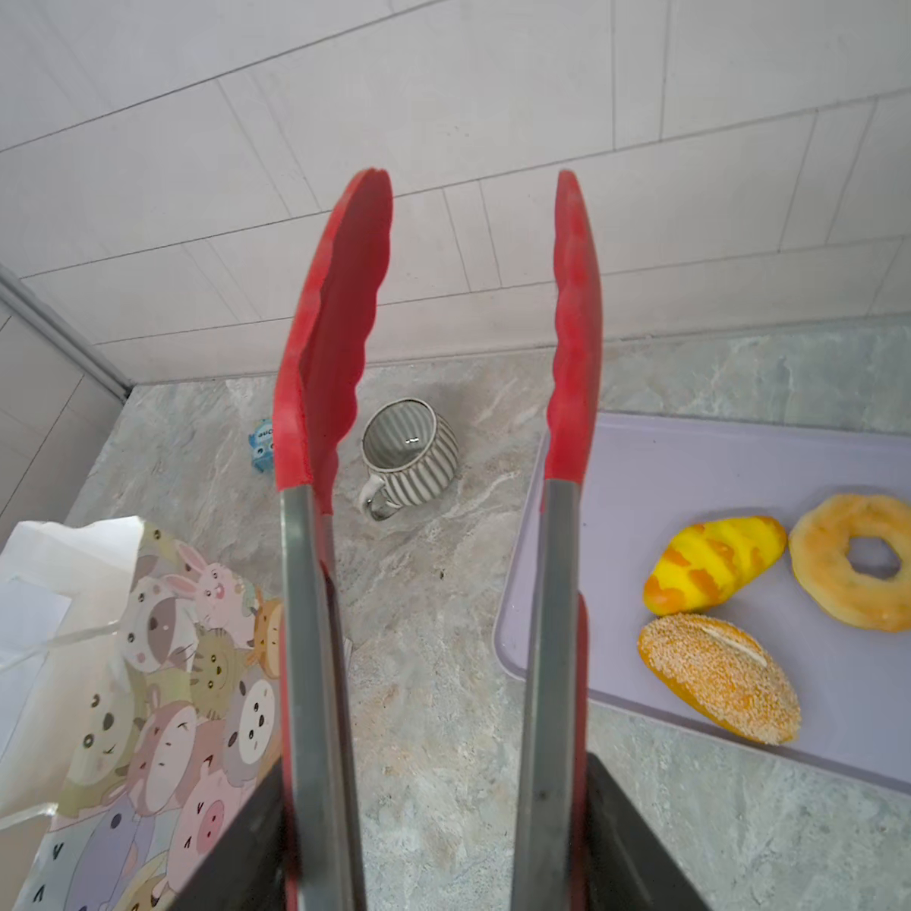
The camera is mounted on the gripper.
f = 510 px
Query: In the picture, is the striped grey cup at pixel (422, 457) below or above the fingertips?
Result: above
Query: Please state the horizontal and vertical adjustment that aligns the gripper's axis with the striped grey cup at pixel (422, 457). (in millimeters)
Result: left by 6; down by 110
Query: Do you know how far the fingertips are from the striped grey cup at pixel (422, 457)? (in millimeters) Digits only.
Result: 415
